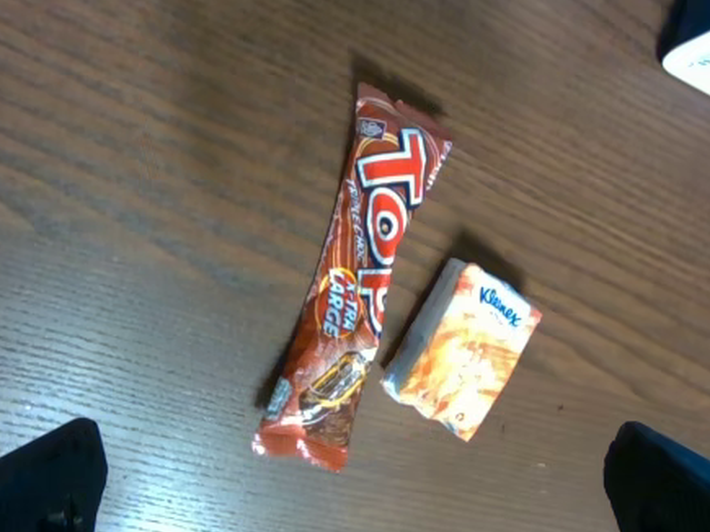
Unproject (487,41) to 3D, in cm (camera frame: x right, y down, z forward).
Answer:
(6.6, -11.3, 26.5)

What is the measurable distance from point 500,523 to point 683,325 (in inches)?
6.54

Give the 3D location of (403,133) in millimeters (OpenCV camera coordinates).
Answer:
(21, -56, 224)

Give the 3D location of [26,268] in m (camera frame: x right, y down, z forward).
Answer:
(-0.137, 0.001, 0.219)

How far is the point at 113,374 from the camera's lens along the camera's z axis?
0.235 meters

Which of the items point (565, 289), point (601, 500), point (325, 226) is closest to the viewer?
point (325, 226)

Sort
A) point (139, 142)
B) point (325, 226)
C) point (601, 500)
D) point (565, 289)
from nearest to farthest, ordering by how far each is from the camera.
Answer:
1. point (139, 142)
2. point (325, 226)
3. point (565, 289)
4. point (601, 500)

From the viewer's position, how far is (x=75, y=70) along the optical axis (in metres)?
0.214

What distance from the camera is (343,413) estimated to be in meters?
0.247

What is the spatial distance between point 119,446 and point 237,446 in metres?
0.053

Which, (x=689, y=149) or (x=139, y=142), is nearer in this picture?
(x=139, y=142)

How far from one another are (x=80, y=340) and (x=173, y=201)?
0.238 feet

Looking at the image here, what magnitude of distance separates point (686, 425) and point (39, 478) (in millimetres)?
378

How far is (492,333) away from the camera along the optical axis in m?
0.251

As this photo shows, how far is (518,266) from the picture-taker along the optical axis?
0.947 ft

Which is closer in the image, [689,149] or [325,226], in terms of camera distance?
[325,226]

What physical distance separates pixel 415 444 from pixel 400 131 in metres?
0.165

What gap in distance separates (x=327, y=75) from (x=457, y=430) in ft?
0.583

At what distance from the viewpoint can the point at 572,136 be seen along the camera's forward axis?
0.287m

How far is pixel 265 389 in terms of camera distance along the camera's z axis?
25.7 cm

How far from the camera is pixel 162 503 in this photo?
24.9cm

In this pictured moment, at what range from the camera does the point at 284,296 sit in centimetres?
25.3

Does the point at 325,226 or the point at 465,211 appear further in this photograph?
the point at 465,211
